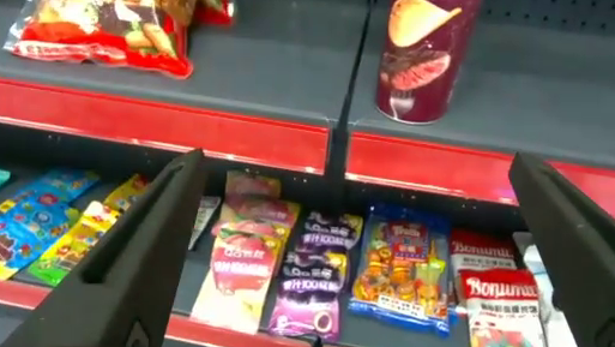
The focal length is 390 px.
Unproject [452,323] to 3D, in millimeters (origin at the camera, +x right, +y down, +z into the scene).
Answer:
(232, 240, 608)

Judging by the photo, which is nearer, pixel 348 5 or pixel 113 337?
pixel 113 337

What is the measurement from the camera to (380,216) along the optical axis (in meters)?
0.726

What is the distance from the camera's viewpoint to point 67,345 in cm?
6.7

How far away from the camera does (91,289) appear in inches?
3.09

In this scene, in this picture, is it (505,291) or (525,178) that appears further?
(505,291)

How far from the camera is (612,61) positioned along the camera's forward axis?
438mm

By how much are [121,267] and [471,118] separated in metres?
0.313

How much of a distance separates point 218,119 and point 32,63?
201mm

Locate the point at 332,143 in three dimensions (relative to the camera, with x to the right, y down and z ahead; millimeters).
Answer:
(21, -24, 325)

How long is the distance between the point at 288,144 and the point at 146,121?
127 millimetres

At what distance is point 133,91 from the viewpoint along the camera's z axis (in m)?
0.351

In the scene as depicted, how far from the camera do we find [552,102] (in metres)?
0.361

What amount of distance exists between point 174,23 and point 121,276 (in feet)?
1.165

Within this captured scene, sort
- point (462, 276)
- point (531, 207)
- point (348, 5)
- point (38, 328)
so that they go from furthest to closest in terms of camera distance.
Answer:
point (462, 276)
point (348, 5)
point (531, 207)
point (38, 328)

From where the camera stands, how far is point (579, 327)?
8.6 cm

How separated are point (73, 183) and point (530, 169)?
0.879 meters

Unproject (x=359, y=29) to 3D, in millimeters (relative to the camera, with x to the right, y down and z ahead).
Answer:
(63, -173, 474)

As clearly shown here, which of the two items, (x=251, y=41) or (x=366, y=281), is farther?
(x=366, y=281)

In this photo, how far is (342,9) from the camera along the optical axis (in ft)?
1.706

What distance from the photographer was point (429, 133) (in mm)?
311

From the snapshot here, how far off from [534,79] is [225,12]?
34.7 cm

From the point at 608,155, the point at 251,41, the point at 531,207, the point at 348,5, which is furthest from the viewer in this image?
the point at 348,5
